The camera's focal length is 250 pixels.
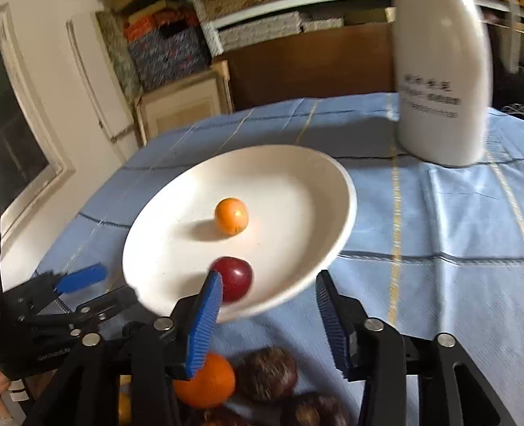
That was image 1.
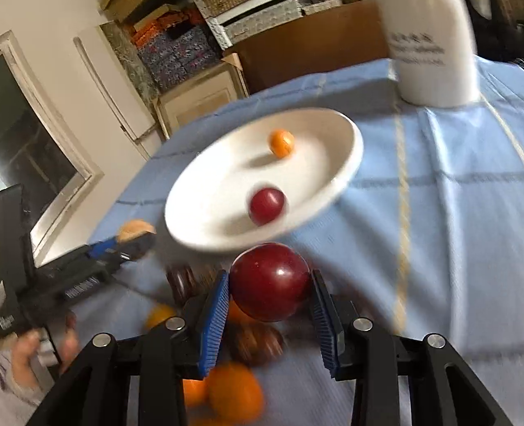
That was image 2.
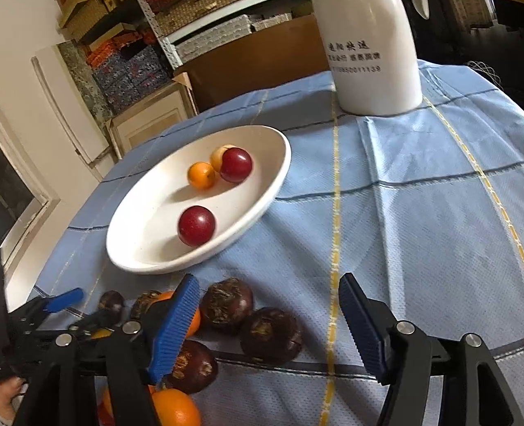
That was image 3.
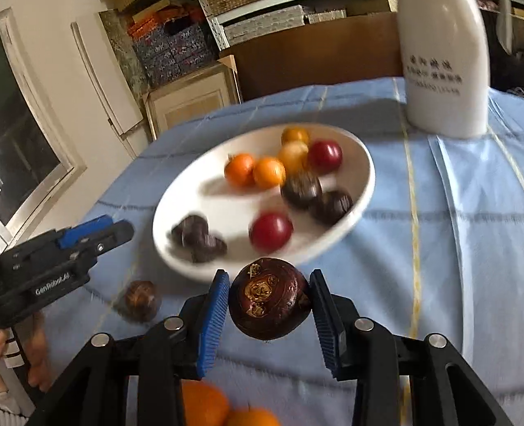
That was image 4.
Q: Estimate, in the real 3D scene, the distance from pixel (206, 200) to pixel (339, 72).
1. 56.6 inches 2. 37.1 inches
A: 2
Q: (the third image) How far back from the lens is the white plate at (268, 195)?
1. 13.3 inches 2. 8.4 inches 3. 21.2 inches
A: 2
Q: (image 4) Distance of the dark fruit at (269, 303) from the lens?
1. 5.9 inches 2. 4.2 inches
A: 2
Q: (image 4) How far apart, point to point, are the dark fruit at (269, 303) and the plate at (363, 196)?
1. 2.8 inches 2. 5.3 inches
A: 2
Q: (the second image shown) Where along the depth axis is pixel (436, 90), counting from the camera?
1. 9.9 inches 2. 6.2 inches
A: 1
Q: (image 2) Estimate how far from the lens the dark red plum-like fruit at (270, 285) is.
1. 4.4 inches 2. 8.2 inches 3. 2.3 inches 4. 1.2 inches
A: 1
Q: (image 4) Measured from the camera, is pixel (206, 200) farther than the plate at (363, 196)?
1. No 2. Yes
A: 2
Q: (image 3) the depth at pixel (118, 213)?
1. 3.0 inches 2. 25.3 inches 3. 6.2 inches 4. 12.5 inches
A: 4
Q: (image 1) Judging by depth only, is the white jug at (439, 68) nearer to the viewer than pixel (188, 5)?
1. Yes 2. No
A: 1
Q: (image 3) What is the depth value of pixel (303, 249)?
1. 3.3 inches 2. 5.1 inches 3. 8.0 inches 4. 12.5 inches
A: 3
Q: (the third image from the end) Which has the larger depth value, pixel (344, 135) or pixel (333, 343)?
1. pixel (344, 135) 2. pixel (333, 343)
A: 1
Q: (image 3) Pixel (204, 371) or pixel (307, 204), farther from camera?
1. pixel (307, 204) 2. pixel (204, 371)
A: 1
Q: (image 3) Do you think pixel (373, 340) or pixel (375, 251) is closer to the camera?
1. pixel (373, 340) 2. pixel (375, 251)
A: 1
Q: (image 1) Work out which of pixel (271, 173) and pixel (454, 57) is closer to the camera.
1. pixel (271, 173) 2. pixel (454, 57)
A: 2
